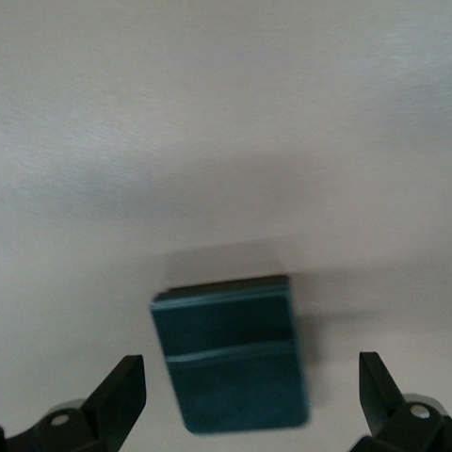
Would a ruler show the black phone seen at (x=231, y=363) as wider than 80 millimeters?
no

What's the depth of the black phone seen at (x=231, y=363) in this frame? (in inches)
Roughly 7.0 inches from the viewpoint.

